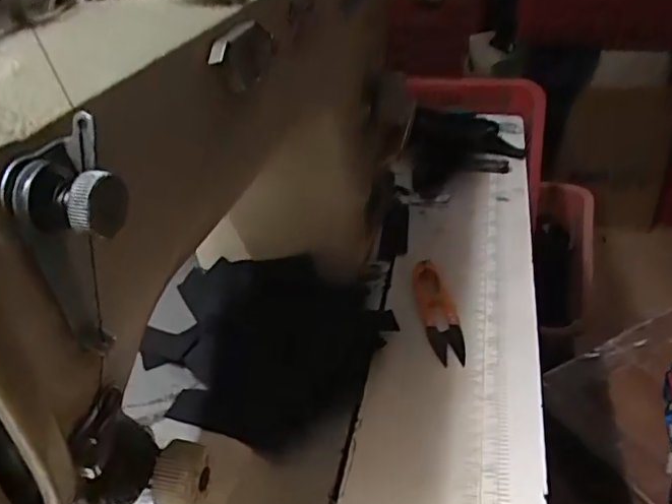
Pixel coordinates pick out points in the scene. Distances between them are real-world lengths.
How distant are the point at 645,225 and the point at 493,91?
105.1 centimetres

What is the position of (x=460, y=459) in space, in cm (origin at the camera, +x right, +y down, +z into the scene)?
(7.0, 11.8, 32.8)

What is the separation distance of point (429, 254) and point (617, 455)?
0.35m

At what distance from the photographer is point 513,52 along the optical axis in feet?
5.14

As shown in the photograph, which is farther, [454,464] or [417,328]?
[417,328]

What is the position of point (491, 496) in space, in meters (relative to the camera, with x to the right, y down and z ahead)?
(0.083, 0.130, 0.308)

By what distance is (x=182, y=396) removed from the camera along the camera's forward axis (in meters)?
0.37

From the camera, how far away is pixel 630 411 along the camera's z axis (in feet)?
2.10

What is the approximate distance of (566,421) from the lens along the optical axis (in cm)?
63.6

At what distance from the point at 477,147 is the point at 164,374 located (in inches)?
15.38

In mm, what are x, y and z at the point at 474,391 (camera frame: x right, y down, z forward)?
(88, 88, 366)

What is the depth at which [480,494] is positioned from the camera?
0.31 m

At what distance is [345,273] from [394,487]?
18.2 cm

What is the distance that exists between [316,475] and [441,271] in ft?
0.63

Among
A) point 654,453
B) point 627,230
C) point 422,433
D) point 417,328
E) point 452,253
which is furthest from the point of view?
point 627,230

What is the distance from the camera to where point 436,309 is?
424mm

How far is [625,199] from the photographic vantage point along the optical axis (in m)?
1.67

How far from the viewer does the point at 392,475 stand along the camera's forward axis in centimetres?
32.4

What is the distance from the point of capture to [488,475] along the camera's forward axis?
318 mm

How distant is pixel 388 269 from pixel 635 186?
1459 millimetres

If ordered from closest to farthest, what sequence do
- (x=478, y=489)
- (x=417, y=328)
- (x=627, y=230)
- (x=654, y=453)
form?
1. (x=478, y=489)
2. (x=417, y=328)
3. (x=654, y=453)
4. (x=627, y=230)

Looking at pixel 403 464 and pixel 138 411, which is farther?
pixel 138 411

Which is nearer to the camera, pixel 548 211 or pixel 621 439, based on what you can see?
pixel 621 439
